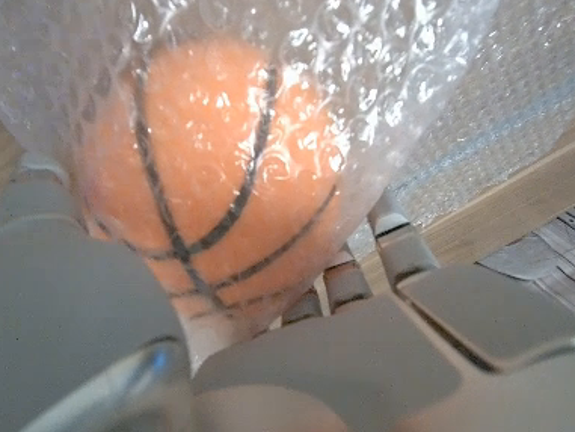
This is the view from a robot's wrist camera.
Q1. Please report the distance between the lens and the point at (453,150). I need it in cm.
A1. 29.7 cm.

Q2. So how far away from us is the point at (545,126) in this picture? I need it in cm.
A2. 32.5 cm.

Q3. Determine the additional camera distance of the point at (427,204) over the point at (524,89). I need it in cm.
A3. 6.5 cm.

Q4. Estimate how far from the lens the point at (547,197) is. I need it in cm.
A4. 43.7 cm.

